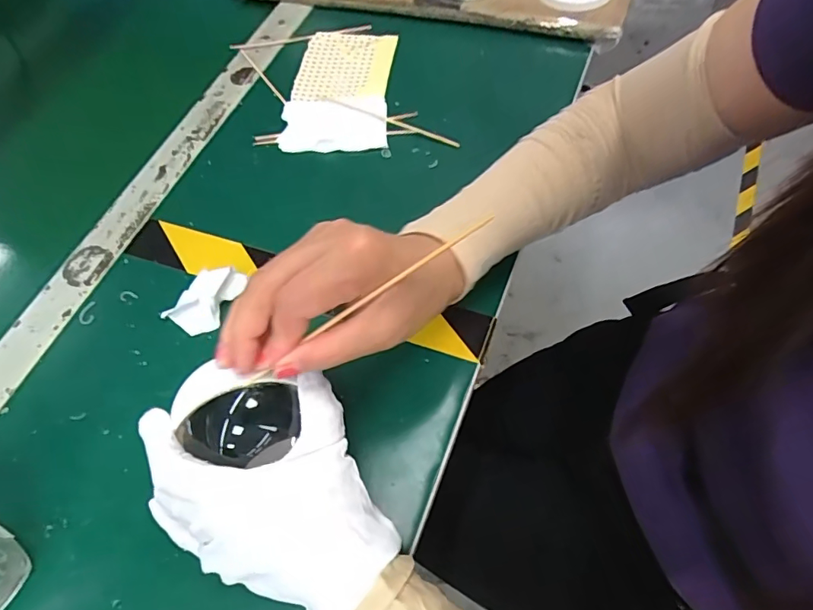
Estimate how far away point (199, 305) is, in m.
0.343
